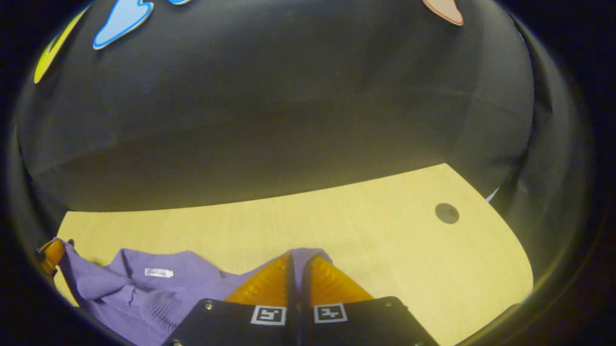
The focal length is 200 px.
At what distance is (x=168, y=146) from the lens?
22.1cm

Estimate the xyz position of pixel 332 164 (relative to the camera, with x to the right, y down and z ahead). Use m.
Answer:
(0.040, -0.015, 0.320)

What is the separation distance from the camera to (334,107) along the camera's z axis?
0.805ft

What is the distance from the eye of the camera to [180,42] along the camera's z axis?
0.133m

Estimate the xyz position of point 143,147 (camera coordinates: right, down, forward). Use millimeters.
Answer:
(-242, -42, 208)

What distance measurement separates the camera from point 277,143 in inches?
10.41

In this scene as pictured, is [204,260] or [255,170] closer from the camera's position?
[204,260]

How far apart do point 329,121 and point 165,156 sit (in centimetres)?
24.7

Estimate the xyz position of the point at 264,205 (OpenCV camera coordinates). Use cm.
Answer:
(-7.5, 6.5, 33.0)

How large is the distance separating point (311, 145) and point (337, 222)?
14.2 cm

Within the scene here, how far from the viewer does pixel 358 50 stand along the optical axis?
19.1cm

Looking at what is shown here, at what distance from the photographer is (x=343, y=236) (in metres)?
0.275

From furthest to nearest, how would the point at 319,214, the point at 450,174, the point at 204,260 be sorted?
the point at 450,174, the point at 319,214, the point at 204,260

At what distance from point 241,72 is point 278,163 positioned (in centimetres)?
15.8

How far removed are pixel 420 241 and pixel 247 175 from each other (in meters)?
0.302

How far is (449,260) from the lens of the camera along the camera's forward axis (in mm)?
214

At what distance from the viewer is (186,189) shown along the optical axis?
11.13 inches

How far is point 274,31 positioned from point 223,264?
0.344 m

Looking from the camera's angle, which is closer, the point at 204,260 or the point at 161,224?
the point at 204,260

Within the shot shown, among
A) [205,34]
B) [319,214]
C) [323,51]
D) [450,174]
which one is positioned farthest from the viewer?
[450,174]

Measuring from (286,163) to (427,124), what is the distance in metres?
0.276

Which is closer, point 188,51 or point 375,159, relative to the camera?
point 188,51

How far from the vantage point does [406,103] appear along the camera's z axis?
0.266 meters
